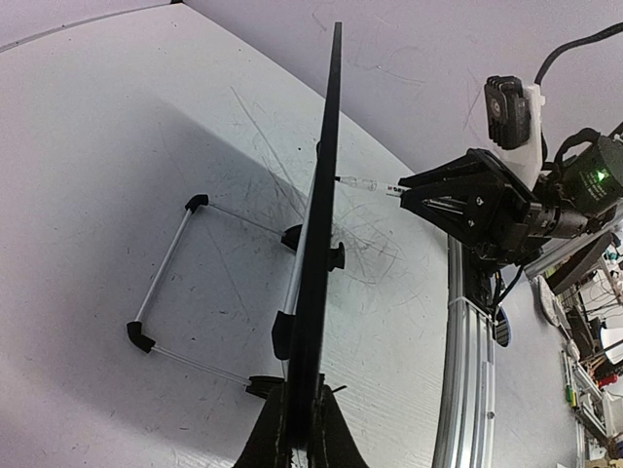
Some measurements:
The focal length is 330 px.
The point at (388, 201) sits five hundred seventeen millimetres from the camera.
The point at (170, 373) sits two hundred fourteen millimetres from the camera.
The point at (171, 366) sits two hundred eighteen millimetres from the camera.
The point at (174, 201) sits two hundred ninety-nine millimetres from the camera.
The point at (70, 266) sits two hundred eleven millimetres from the camera.
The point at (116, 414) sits one hundred seventy-five millimetres from the camera.
